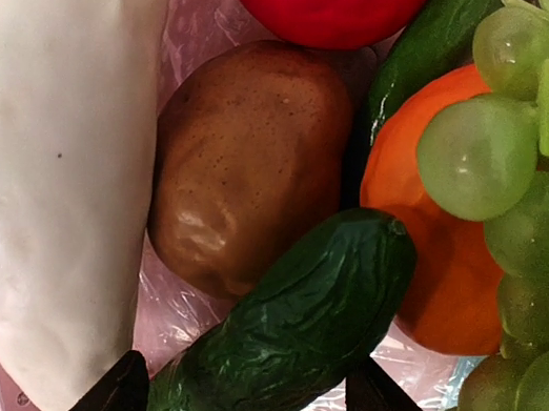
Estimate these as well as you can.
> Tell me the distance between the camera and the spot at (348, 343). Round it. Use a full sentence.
Seen from the camera, the spot at (348, 343) lies at a depth of 8 cm.
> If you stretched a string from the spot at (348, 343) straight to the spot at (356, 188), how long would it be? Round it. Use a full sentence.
Measured in 3D, the distance from the spot at (348, 343) to the spot at (356, 188) is 5 cm.
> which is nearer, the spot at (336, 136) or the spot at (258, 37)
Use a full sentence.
Depth-wise, of the spot at (336, 136) and the spot at (258, 37), the nearer is the spot at (336, 136).
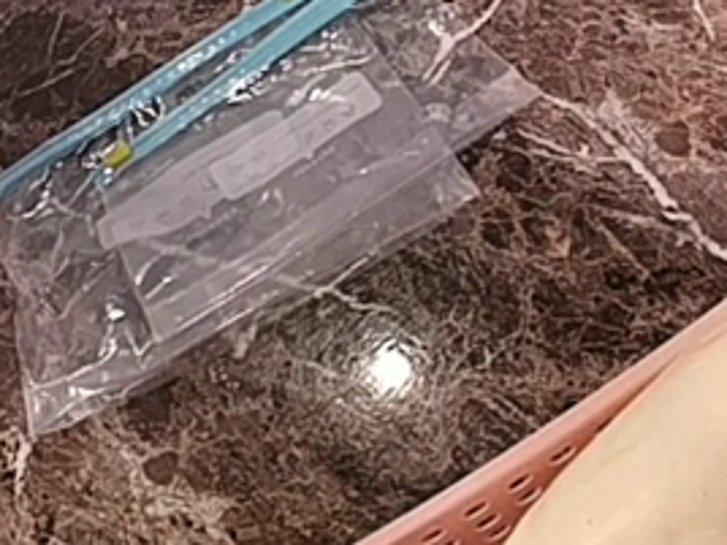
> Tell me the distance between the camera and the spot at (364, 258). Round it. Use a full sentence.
Seen from the camera, the spot at (364, 258) lies at a depth of 40 cm.
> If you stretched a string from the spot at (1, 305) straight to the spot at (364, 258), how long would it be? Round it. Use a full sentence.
Measured in 3D, the distance from the spot at (1, 305) to the spot at (364, 258) is 20 cm.
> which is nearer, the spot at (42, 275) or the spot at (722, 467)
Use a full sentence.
Depth-wise, of the spot at (42, 275) and the spot at (722, 467), the nearer is the spot at (722, 467).
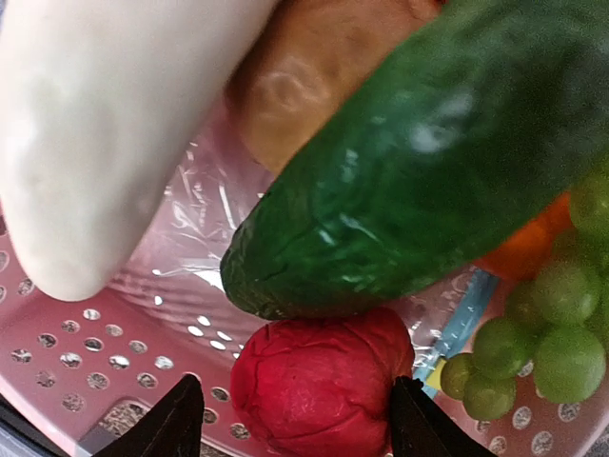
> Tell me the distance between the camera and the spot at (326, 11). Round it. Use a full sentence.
Seen from the camera, the spot at (326, 11) lies at a depth of 7 cm.
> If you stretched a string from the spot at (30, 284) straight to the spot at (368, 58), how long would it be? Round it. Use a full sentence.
Measured in 3D, the distance from the spot at (30, 284) to the spot at (368, 58) is 15 cm.
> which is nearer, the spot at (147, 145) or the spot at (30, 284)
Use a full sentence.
Depth-wise, of the spot at (147, 145) and the spot at (30, 284), the nearer is the spot at (147, 145).
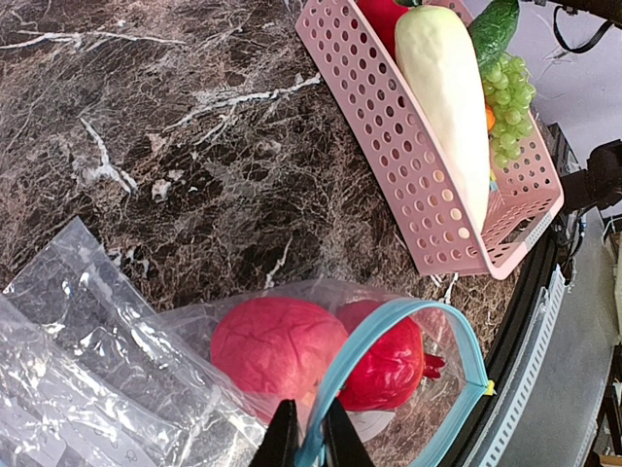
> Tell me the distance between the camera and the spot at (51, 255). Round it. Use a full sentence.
Seen from the camera, the spot at (51, 255) lies at a depth of 17 cm.
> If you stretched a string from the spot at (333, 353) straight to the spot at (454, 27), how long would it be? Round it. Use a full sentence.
Measured in 3D, the distance from the spot at (333, 353) to the spot at (454, 27) is 23 cm.
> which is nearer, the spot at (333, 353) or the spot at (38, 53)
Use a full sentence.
Depth-wise, of the spot at (333, 353) and the spot at (38, 53), the nearer is the spot at (333, 353).
